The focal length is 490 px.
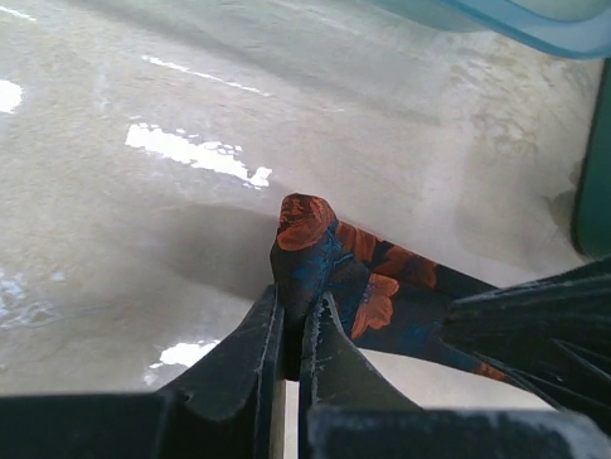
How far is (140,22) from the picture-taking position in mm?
171

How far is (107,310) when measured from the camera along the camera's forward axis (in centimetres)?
17.3

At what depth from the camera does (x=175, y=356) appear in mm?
185

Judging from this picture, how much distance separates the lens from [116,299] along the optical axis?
17.4 cm

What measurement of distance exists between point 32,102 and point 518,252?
23.8 centimetres

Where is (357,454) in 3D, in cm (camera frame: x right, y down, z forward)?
(0.3, 1.4, 3.2)

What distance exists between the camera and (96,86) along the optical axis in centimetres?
16.6

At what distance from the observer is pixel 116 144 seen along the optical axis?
0.17 m

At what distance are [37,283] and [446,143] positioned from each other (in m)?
0.18

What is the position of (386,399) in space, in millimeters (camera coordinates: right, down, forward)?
(6, 12, 34)

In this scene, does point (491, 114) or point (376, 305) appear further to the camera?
point (491, 114)

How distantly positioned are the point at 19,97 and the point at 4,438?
153mm

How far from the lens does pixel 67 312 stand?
16.8 cm

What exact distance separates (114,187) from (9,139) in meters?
0.03

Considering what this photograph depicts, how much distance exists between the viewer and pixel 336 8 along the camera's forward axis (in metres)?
0.20

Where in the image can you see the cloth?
(343, 265)

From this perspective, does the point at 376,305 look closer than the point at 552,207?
Yes

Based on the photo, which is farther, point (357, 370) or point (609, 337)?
point (609, 337)
